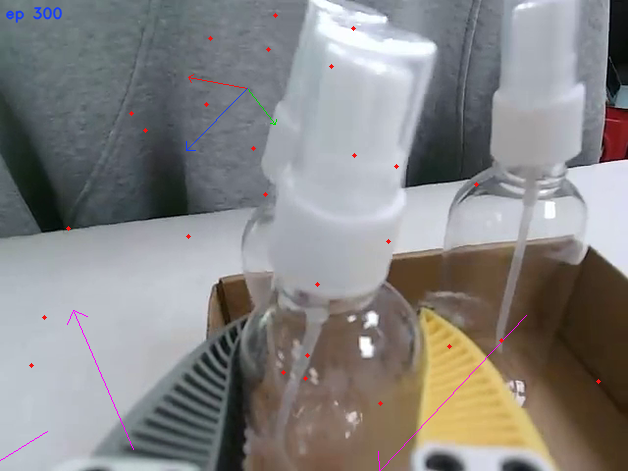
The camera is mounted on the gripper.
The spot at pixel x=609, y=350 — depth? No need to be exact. around 18 cm
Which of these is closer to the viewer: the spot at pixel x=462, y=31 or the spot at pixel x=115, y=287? the spot at pixel x=115, y=287
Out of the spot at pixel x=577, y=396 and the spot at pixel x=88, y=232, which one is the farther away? the spot at pixel x=88, y=232
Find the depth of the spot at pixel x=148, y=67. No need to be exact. around 29 cm
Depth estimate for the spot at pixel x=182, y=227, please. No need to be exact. around 29 cm
